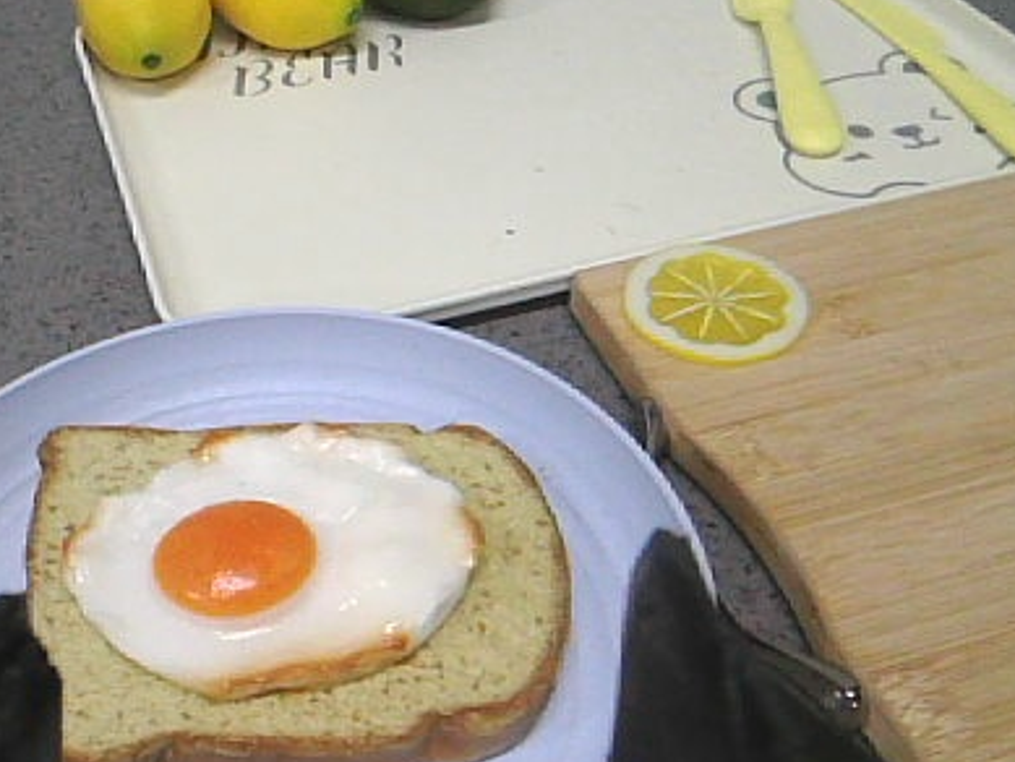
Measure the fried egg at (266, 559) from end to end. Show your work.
Actual size ≈ 10.4 cm
Edge pixels: (70, 589), (478, 527)
Apparent size = sqrt((478 - 70)^2 + (589 - 527)^2) = 413 px
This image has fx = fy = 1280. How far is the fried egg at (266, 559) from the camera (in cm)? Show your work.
Depth = focal length * actual size / apparent size = 1280 * 10.4 / 413 = 32.2 cm
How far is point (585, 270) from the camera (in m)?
0.43
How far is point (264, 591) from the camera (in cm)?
31.1
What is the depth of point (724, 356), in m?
0.39
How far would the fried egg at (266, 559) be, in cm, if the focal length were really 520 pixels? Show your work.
Depth = focal length * actual size / apparent size = 520 * 10.4 / 413 = 13.1 cm
